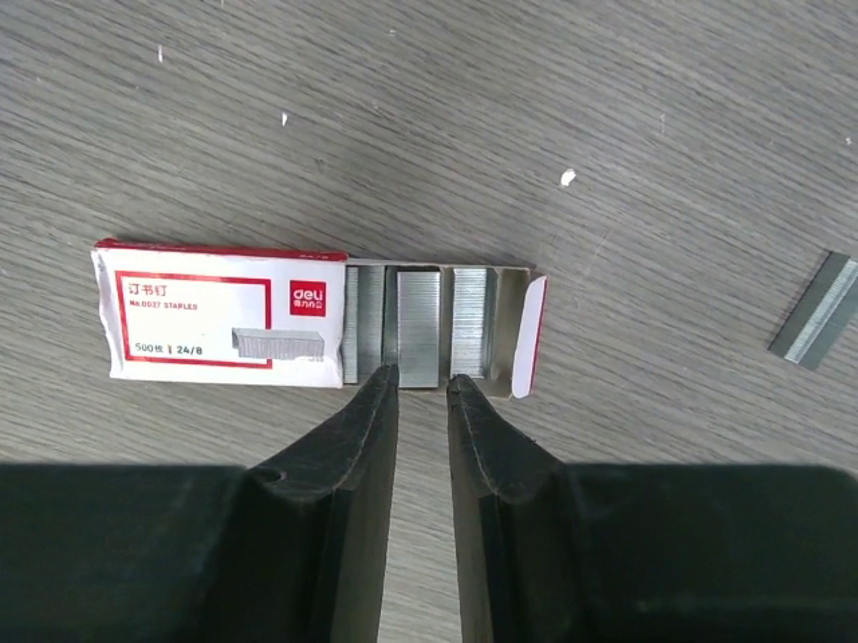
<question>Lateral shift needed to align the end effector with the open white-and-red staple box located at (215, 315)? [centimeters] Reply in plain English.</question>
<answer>I'd say 5.8 cm to the left.</answer>
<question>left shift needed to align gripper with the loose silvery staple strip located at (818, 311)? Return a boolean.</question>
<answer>False</answer>
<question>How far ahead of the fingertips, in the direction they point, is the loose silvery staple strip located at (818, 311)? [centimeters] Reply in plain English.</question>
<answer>2.7 cm in the pointing direction.</answer>
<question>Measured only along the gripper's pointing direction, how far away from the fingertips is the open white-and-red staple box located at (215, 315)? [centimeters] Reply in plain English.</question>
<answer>About 1.3 cm.</answer>
